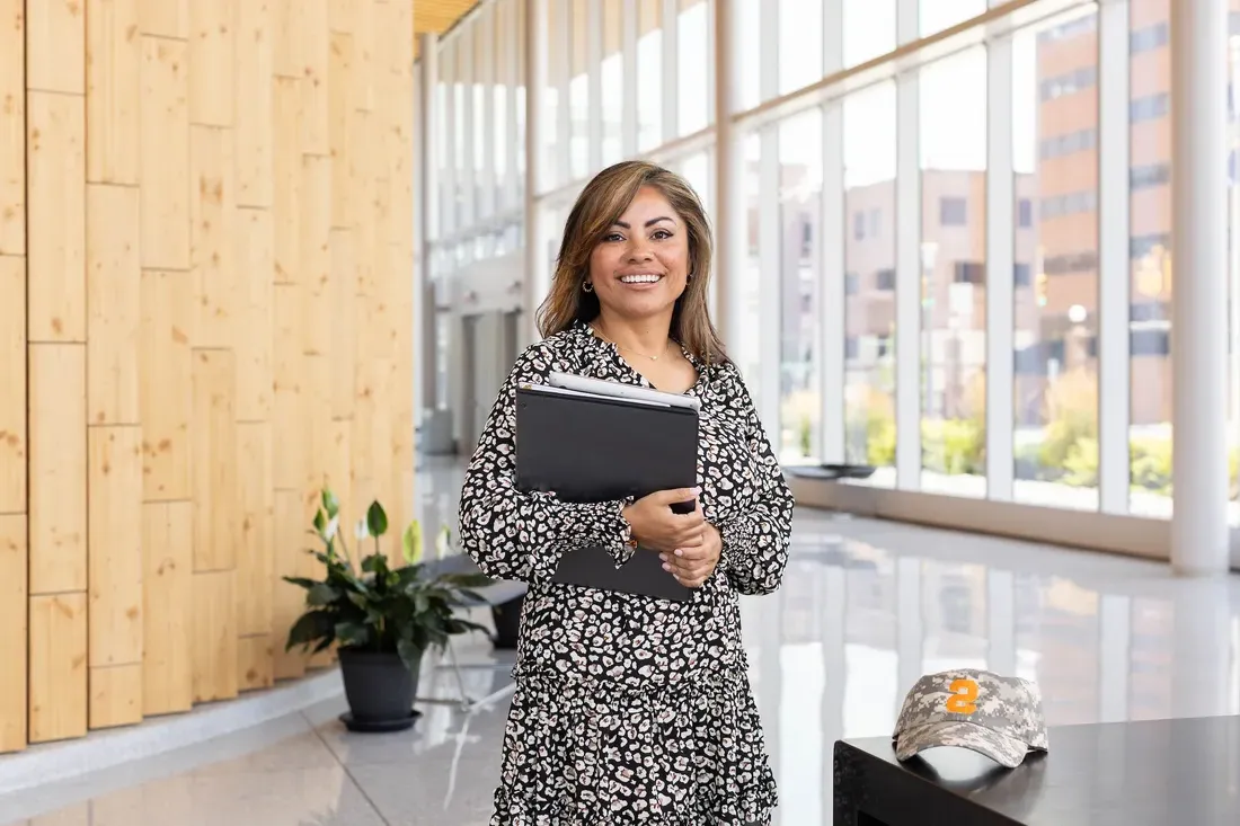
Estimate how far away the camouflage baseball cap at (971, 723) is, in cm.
191.9
